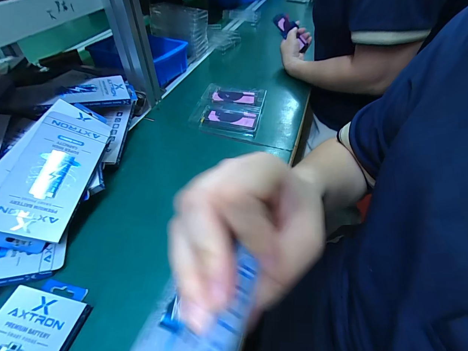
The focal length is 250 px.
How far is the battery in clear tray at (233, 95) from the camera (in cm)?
54.9
